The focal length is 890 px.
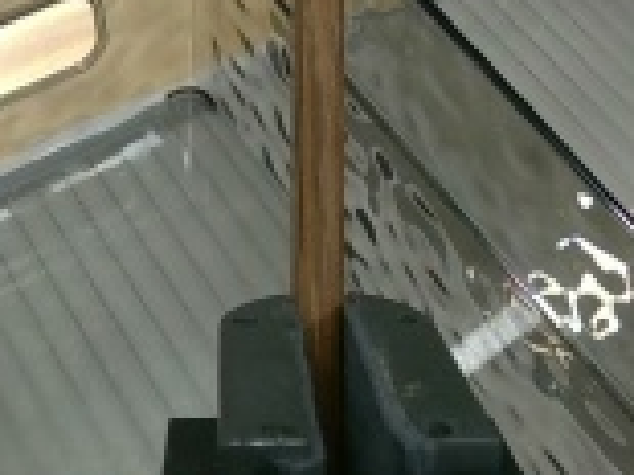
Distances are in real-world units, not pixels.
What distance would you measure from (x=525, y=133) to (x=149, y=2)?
12.5 centimetres

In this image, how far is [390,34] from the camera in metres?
0.26

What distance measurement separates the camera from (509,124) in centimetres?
23.0

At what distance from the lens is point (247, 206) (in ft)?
0.96

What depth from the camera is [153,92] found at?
0.31 metres

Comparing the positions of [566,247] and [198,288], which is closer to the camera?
[566,247]

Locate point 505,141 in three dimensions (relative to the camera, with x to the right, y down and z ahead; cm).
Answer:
(4.7, -2.4, 23.4)

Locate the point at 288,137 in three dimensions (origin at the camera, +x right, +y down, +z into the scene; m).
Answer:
(-0.009, -0.030, 0.274)

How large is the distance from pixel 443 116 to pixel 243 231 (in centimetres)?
7.5

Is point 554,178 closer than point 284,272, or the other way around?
point 554,178

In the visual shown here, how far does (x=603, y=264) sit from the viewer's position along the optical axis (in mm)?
218

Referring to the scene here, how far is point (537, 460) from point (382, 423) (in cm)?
15.4

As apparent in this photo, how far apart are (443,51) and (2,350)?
0.499 feet

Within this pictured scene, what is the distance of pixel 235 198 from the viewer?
293mm

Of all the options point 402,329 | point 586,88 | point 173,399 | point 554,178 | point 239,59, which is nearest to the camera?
point 402,329

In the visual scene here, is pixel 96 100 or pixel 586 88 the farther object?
pixel 586 88

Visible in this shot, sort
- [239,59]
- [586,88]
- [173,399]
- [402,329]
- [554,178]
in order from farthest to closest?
[586,88] → [239,59] → [173,399] → [554,178] → [402,329]

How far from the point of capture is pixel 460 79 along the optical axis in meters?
0.24

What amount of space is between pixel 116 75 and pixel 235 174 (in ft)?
0.17

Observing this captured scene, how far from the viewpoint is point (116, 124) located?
0.30m

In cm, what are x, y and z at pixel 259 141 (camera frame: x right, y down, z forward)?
(-1.9, -3.1, 29.3)

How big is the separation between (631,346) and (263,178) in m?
0.13

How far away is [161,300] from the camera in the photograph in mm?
271
